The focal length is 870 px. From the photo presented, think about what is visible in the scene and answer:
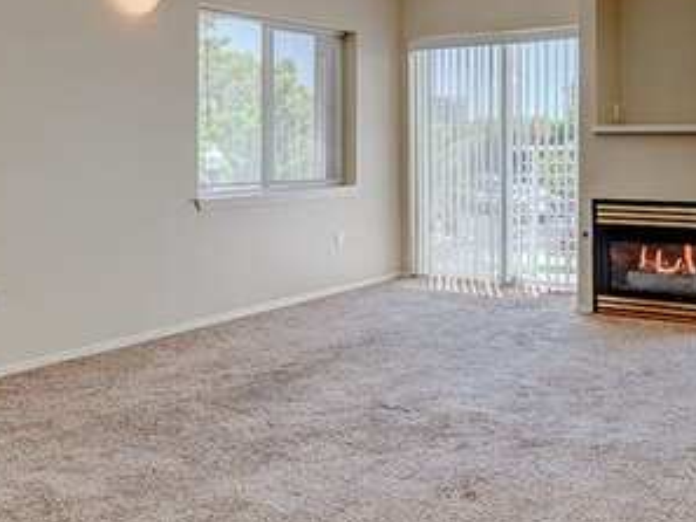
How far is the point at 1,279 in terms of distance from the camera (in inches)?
178

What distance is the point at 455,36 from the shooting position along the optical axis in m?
6.62

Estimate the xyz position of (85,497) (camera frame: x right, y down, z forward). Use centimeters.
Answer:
(-81, 74, 294)

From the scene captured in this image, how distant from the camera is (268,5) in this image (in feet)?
18.9

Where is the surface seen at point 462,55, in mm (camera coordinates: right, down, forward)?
(905, -1621, 6656)

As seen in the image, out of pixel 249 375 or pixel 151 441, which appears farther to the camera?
pixel 249 375

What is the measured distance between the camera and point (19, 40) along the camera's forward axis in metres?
4.49

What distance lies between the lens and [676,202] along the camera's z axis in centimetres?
514

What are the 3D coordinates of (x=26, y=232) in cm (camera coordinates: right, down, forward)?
(-158, -15, 461)

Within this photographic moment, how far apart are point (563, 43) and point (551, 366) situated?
2868 mm

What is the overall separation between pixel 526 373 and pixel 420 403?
2.25 feet

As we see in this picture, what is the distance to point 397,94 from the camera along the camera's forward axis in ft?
22.9

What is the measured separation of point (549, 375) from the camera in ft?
13.4

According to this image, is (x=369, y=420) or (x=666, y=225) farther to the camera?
(x=666, y=225)

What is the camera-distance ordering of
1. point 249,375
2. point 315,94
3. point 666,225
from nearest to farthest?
point 249,375 → point 666,225 → point 315,94

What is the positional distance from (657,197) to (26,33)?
12.0 ft

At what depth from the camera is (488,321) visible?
5341 millimetres

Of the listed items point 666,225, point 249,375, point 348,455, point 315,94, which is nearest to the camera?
point 348,455

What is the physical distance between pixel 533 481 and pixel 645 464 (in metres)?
0.42

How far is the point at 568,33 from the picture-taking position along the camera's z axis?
604 cm

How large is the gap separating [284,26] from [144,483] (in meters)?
3.86

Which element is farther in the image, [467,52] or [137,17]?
[467,52]

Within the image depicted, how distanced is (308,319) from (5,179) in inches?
77.0
